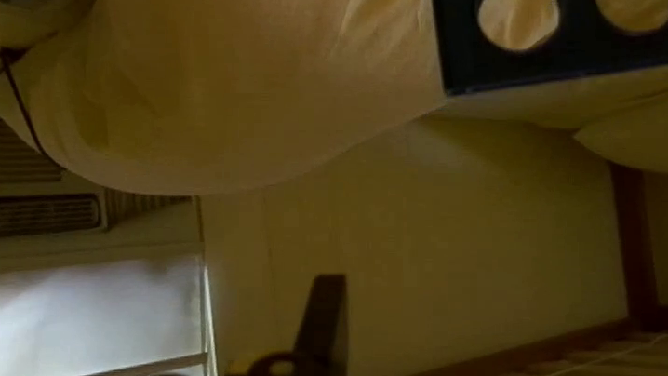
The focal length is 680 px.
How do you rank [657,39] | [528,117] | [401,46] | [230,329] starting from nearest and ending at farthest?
[657,39], [401,46], [230,329], [528,117]

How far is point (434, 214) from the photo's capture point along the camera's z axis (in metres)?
1.68

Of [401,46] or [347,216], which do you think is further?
[347,216]

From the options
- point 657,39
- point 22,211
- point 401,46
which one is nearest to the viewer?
point 657,39

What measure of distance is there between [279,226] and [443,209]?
0.44 meters

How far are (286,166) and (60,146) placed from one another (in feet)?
0.79

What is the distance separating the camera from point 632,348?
5.489ft

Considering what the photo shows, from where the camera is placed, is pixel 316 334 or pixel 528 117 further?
pixel 528 117

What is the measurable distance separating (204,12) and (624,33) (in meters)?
0.34

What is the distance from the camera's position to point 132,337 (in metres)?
1.29

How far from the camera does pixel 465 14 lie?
0.20 metres

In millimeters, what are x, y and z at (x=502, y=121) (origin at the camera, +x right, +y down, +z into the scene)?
(458, -181, 1818)

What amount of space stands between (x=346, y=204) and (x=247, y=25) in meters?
1.10

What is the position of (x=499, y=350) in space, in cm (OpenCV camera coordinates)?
(42.9, 42.2, 172.4)

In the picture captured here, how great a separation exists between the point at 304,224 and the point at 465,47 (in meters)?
1.32

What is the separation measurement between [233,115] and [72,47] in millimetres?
201

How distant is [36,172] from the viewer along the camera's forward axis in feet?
4.07

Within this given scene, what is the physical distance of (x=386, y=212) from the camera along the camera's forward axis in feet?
5.29

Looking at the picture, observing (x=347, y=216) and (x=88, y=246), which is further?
(x=347, y=216)

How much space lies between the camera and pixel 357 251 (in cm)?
156.7

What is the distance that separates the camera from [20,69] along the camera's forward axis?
2.675 feet

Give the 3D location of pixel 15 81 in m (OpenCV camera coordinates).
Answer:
(-0.353, -0.118, 0.811)

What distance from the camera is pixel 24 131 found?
84.3 cm
